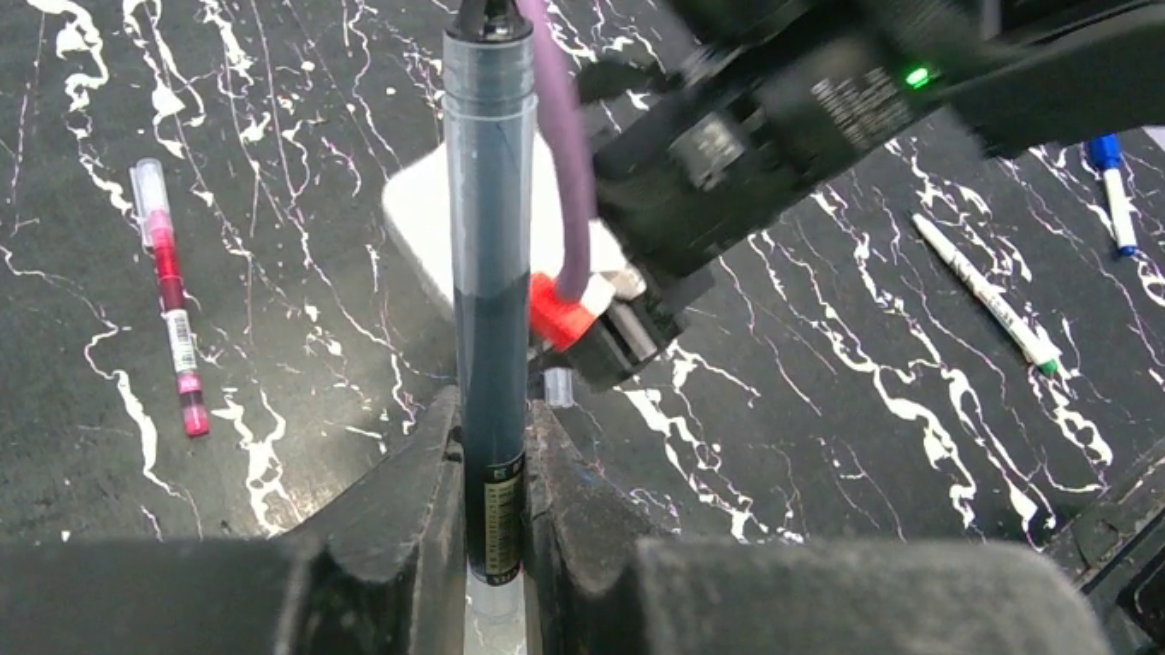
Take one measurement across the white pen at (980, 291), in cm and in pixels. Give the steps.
True size ~ 12.7 cm
Opposite edges: (913, 222), (1056, 369)
Apparent size = sqrt((1056 - 913)**2 + (369 - 222)**2) = 205 px
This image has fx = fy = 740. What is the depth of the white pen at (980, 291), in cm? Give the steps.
Distance from the camera = focal length * true size / apparent size = 740 * 12.7 / 205 = 45.8 cm
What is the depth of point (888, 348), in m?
0.448
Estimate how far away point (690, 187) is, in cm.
23.6
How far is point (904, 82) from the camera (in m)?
0.206
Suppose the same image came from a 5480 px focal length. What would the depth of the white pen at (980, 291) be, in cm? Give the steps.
Distance from the camera = focal length * true size / apparent size = 5480 * 12.7 / 205 = 339.5 cm
